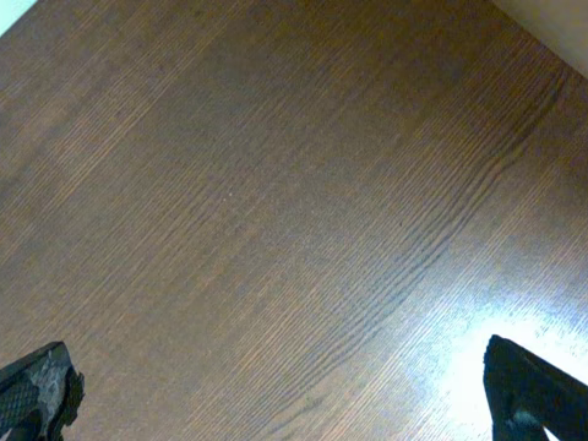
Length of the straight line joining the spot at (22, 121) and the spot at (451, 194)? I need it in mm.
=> That's roughly 382mm.
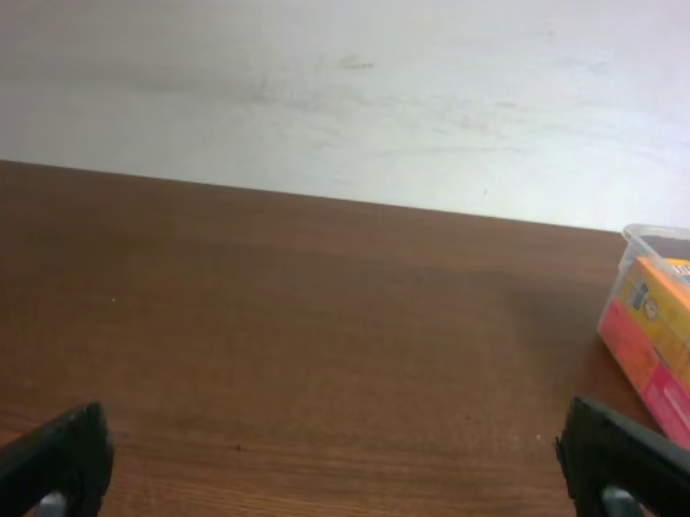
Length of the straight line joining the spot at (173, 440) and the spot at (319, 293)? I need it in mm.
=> That's roughly 192mm.
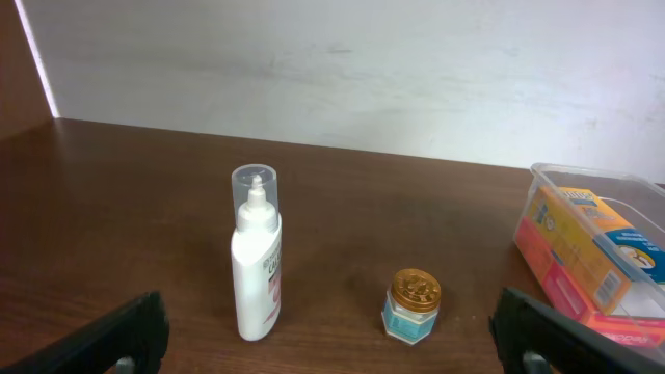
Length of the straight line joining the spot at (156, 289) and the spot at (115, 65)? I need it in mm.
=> That's roughly 479mm.
